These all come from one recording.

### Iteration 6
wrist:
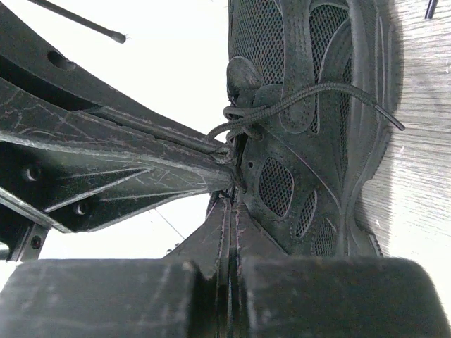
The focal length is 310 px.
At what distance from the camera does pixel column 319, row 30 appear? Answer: Approx. 0.14 m.
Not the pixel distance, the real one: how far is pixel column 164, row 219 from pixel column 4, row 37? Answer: Approx. 0.65 m.
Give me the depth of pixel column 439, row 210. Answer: Approx. 0.16 m.

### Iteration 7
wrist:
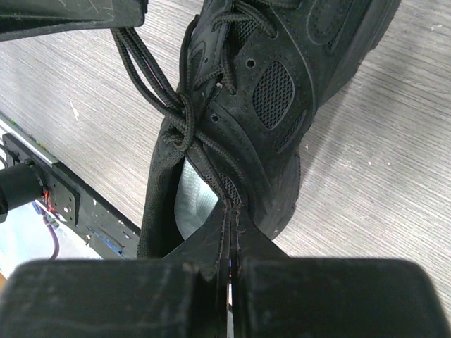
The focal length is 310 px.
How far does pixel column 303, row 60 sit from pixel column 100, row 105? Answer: Approx. 0.28 m.
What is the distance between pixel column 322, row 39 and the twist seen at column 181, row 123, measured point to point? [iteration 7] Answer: Approx. 0.07 m.
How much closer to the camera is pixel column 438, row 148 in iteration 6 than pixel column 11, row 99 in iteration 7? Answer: 0.33 m.
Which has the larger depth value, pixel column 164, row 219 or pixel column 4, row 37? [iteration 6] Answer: Pixel column 164, row 219.
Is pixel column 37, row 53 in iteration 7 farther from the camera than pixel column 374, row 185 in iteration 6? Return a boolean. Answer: True
